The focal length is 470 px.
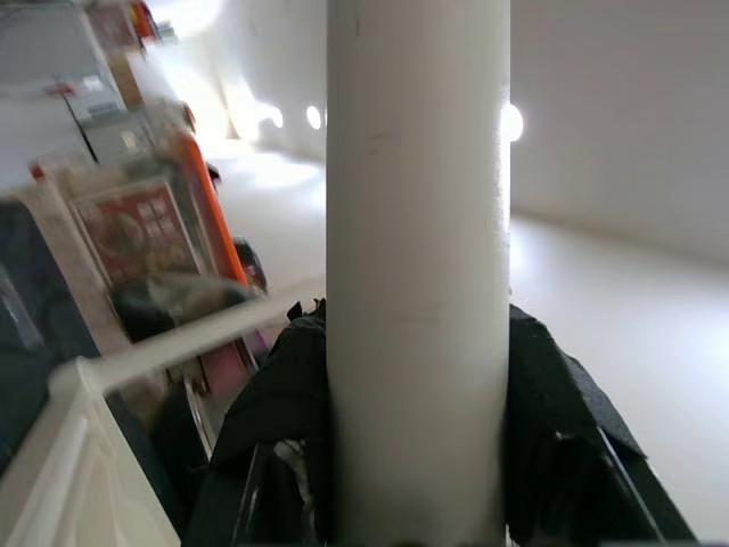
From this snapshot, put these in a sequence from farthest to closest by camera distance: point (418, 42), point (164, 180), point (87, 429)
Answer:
point (164, 180)
point (87, 429)
point (418, 42)

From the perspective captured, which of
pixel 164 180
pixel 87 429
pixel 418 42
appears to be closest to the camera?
pixel 418 42

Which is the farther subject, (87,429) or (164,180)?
(164,180)

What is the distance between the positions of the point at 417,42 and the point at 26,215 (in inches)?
31.05

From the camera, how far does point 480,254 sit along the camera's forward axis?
64 millimetres

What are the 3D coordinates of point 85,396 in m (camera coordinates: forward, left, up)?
(0.527, 0.324, -0.143)

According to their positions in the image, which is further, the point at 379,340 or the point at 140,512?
the point at 140,512

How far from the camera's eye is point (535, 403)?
0.062 meters

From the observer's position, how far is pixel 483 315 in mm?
64

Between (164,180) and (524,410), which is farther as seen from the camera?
(164,180)

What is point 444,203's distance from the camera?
2.44 inches

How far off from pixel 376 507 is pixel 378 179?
0.046 metres

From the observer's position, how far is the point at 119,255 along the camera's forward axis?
3.180 feet

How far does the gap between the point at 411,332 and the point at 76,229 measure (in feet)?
3.432

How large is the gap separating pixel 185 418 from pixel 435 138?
0.895 m

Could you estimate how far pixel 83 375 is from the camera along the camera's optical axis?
0.536 m

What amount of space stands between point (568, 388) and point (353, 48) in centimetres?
5.6

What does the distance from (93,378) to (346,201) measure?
0.592 m

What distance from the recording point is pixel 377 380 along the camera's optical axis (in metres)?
0.064

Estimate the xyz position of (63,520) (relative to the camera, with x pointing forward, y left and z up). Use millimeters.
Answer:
(391, 259, -212)

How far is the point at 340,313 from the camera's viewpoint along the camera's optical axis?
6.8 cm

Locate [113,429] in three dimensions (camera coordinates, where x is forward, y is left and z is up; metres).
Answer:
(0.566, 0.314, -0.195)

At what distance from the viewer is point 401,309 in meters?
0.062
